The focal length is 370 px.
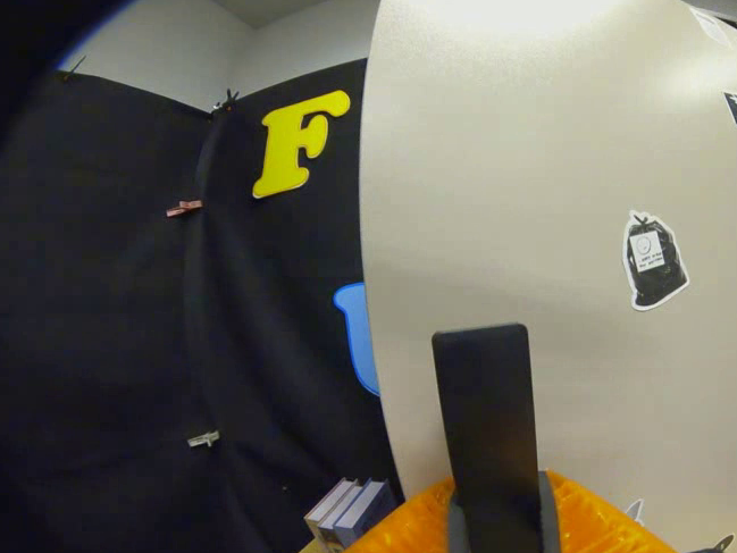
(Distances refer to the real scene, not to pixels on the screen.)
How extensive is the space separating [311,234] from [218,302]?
1.077 feet

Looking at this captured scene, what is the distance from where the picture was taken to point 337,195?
0.838 metres

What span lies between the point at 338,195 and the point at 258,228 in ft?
0.756

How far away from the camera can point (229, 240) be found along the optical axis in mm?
934

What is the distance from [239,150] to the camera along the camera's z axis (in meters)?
0.972

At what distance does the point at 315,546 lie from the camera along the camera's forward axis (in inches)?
21.97

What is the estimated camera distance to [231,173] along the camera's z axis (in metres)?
0.967

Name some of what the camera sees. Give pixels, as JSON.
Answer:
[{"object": "stiff cabinet door", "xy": [568, 236]}, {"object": "stickers", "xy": [654, 260]}]

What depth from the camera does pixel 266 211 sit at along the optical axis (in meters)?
0.905

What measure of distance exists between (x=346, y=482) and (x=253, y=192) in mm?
781

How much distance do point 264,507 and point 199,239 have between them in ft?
2.656

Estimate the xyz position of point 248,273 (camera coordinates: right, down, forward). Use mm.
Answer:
(-303, -17, 895)

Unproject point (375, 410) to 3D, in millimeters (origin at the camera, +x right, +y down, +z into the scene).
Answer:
(0, 320, 749)

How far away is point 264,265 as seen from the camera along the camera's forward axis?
2.917ft

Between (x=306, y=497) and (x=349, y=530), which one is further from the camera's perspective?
(x=306, y=497)

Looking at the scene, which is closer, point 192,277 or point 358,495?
point 358,495

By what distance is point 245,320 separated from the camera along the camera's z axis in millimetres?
875
